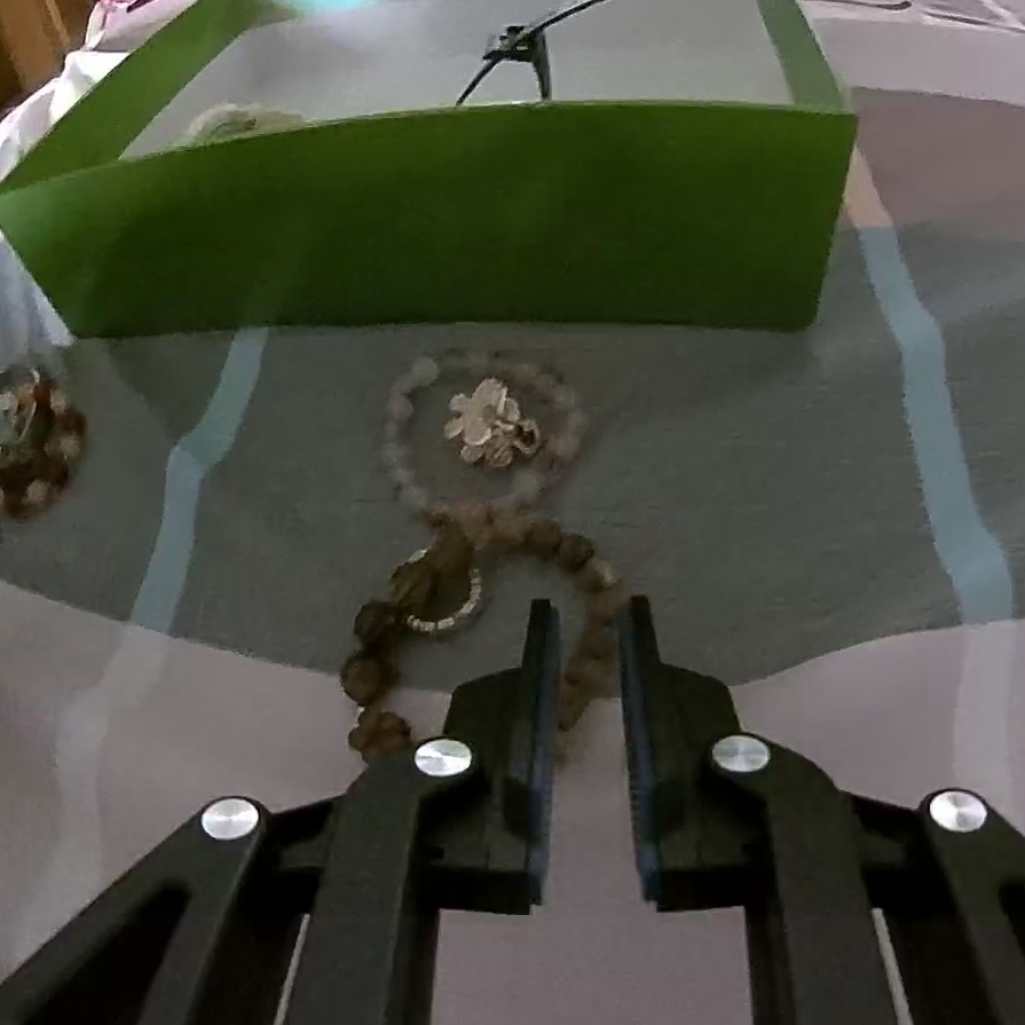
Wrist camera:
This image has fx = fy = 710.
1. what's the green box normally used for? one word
Storage
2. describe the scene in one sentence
A black gripper hovers over beaded bracelets on a grey and pinkish cloth with light blue stripes, with a green open box behind them.
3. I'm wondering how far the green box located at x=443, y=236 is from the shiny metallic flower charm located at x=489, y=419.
2 inches
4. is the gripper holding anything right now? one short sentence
No, there's nothing gripped between the jaws.
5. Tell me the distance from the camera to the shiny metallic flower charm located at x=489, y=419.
7 inches
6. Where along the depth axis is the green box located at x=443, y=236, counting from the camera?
7 inches
